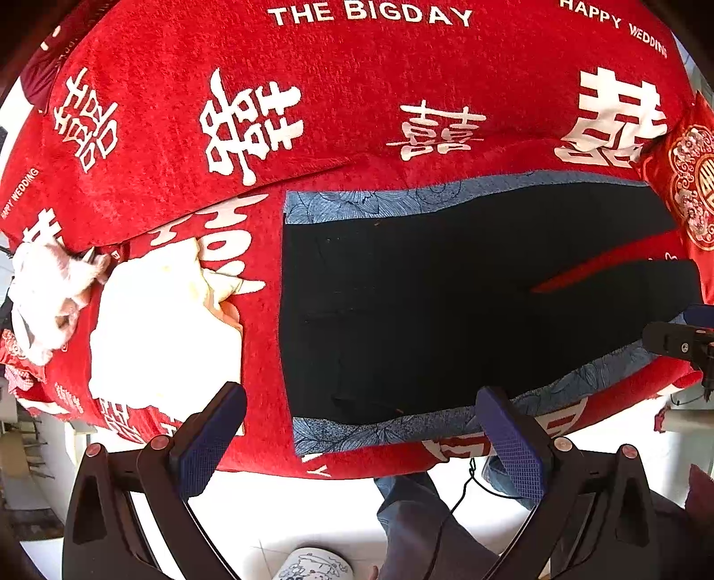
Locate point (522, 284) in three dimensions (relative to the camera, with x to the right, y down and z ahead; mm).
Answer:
(214, -26, 319)

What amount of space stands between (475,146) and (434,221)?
0.221 meters

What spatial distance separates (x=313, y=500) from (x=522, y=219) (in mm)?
935

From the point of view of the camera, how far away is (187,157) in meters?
0.374

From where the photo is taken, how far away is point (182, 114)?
310 mm

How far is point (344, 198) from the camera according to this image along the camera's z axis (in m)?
0.401

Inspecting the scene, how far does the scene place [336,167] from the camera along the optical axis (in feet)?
1.500

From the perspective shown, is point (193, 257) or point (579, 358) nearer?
point (579, 358)

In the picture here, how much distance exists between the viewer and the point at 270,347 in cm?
36.2

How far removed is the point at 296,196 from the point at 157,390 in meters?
0.403

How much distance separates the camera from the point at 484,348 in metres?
0.304

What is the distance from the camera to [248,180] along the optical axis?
413 millimetres

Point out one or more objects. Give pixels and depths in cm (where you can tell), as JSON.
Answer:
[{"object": "crumpled pale cloth", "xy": [50, 295]}, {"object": "red bed cover", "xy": [358, 89], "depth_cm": 34.2}, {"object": "white garment", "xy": [164, 326], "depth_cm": 38.6}]

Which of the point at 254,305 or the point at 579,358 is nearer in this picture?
the point at 579,358

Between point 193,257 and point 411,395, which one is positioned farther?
point 193,257

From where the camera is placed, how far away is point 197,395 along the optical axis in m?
0.355

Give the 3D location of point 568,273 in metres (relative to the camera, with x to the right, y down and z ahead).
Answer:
(0.299, -0.044, 0.311)

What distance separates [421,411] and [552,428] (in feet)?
0.697
